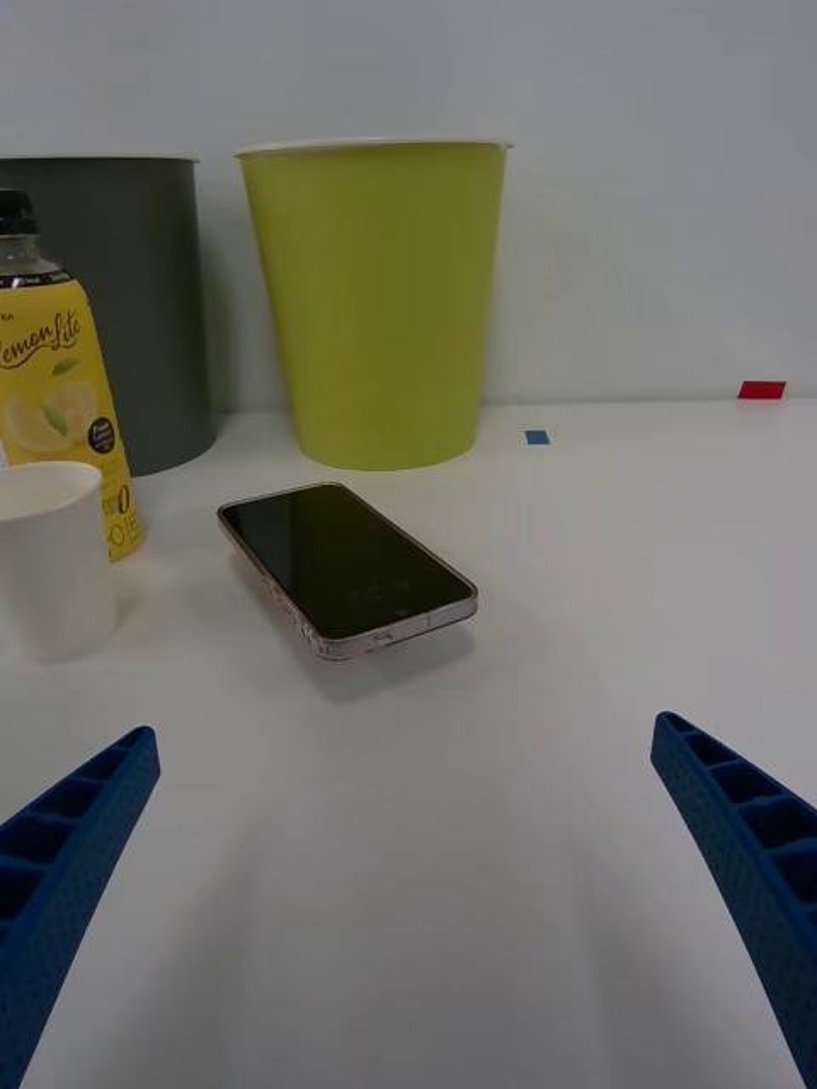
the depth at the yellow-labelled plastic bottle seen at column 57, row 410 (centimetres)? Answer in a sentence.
The distance from the camera to the yellow-labelled plastic bottle seen at column 57, row 410 is 36.2 centimetres.
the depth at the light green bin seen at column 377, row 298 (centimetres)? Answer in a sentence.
The distance from the camera to the light green bin seen at column 377, row 298 is 47.1 centimetres.
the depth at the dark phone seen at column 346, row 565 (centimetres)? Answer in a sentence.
The distance from the camera to the dark phone seen at column 346, row 565 is 32.5 centimetres.
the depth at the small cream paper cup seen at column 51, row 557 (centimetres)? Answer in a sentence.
The distance from the camera to the small cream paper cup seen at column 51, row 557 is 29.8 centimetres.
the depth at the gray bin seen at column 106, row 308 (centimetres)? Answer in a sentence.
The distance from the camera to the gray bin seen at column 106, row 308 is 47.6 centimetres.
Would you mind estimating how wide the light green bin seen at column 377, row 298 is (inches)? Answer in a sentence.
Measured across, the light green bin seen at column 377, row 298 comes to 6.7 inches.
